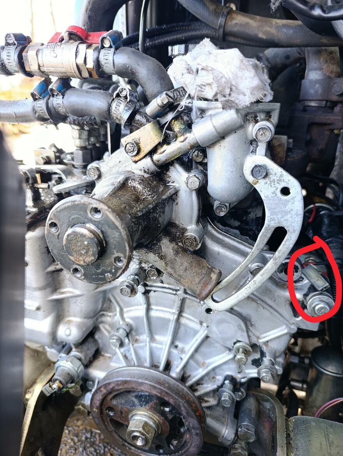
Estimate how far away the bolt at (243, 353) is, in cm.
36.0
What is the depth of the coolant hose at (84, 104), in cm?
28.1
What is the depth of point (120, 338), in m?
0.373
